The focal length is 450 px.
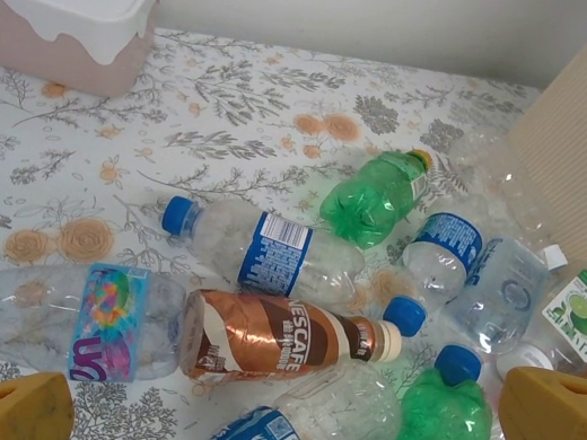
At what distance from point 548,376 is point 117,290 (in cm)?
24.6

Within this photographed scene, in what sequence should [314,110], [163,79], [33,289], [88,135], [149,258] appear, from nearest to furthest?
1. [33,289]
2. [149,258]
3. [88,135]
4. [163,79]
5. [314,110]

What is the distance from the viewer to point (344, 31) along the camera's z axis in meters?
0.602

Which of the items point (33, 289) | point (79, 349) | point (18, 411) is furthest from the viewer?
point (33, 289)

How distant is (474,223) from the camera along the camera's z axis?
15.83 inches

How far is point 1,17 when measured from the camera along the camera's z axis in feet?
1.150

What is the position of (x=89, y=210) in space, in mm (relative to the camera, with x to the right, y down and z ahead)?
(-165, -8, 352)

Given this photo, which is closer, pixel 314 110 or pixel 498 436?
pixel 498 436

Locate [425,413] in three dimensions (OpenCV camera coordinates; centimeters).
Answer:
(9.0, 13.3, 30.4)

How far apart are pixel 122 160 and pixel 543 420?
37.4 cm

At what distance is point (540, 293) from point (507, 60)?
455 millimetres

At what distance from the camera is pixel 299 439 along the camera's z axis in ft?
0.820

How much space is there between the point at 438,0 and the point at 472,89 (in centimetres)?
12.8

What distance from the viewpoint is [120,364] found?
0.259 meters

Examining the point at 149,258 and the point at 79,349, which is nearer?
the point at 79,349

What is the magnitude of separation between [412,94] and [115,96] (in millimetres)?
363

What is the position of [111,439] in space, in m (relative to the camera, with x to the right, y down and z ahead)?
(-0.116, 0.139, 0.274)

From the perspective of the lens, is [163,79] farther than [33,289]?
Yes

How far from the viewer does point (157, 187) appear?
0.383 m

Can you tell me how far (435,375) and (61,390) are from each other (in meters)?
0.292

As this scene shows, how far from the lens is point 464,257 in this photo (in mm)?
380

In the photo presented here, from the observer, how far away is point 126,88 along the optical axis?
42.2 centimetres

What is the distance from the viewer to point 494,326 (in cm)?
35.9
